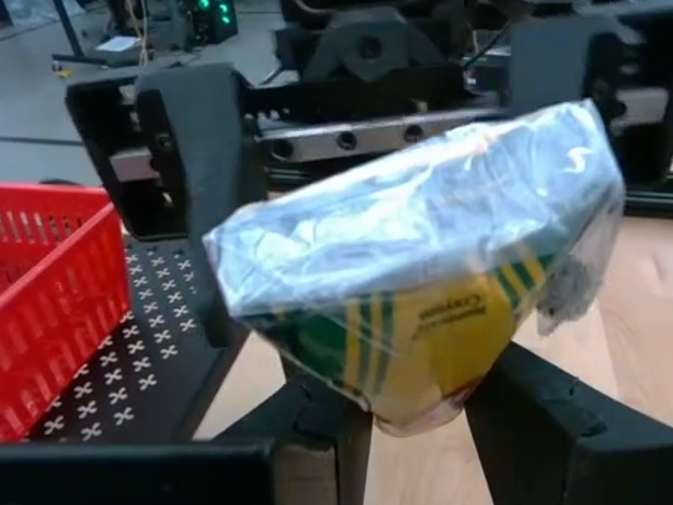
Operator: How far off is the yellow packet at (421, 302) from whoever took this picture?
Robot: It's 5.9 centimeters away.
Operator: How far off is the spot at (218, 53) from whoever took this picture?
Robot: It's 412.8 centimeters away.
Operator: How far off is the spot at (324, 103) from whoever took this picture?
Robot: It's 15.0 centimeters away.
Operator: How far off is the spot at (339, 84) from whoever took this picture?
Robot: It's 14.7 centimeters away.
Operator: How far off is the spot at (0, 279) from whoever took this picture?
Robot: It's 24.1 centimeters away.
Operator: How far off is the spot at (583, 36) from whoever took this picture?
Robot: It's 11.6 centimeters away.
